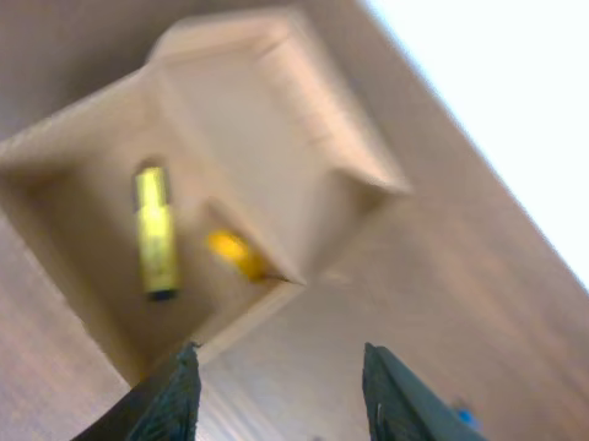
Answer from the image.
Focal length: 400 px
Query: Please find the distance between the yellow marker at [155, 214] and the gripper's fingertips. (in mm)
Result: 294 mm.
